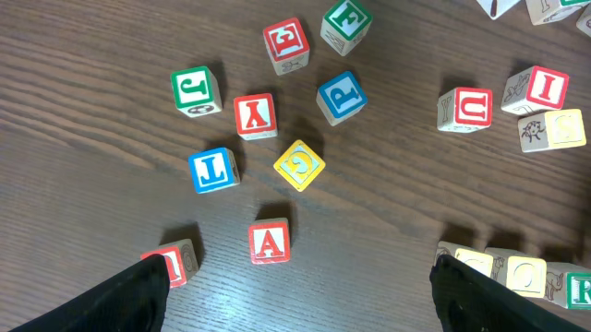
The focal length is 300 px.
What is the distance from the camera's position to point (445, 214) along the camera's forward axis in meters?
0.262

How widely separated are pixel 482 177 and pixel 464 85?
84mm

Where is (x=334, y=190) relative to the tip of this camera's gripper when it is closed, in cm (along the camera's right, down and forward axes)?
(3.3, -1.3, 16.7)

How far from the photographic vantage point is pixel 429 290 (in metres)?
0.258

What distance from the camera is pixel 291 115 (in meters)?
0.265

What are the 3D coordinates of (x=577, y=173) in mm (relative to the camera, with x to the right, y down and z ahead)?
(250, 7, 265)

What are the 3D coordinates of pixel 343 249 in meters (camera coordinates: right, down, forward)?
(0.040, 0.072, 0.259)

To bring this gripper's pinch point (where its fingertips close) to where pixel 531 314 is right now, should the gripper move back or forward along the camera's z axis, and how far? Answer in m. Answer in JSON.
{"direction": "back", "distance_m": 0.035}

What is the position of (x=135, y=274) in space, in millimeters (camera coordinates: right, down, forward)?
(-43, 29, 79)

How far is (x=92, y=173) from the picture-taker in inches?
10.25

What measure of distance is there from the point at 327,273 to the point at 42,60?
31.6 cm

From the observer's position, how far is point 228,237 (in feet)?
0.849

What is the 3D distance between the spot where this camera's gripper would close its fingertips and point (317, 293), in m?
0.180

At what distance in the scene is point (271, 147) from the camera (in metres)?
0.264

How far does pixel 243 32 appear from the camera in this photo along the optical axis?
0.269 m

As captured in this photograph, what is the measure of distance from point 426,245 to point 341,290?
0.083 metres

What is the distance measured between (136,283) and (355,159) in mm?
211

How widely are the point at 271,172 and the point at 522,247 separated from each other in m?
0.230

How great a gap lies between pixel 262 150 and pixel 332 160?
0.062 m

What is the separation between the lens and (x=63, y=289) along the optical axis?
0.255 metres

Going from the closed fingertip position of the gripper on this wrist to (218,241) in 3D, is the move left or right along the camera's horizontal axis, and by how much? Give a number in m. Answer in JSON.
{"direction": "left", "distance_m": 0.068}

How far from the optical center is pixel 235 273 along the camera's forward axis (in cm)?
25.7
